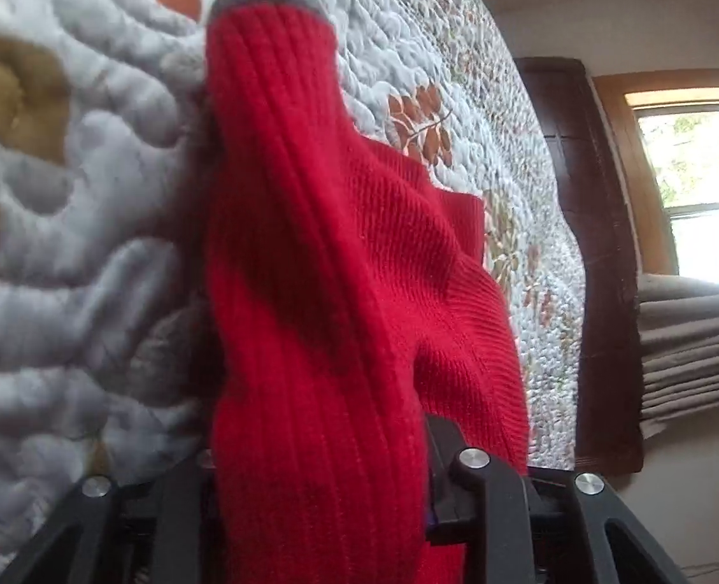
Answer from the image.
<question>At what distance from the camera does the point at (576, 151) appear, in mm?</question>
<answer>That's 1329 mm.</answer>
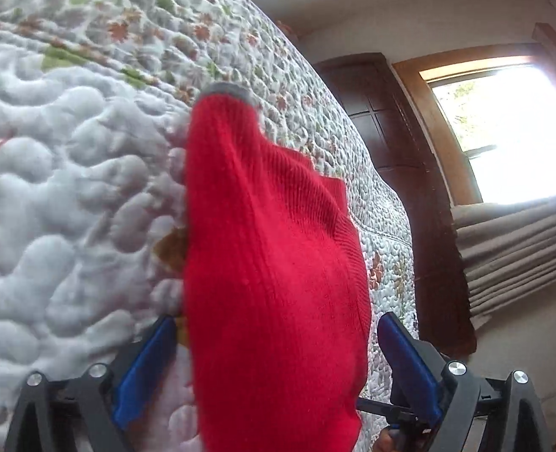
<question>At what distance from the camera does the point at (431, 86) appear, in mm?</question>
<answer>That's 1256 mm.</answer>
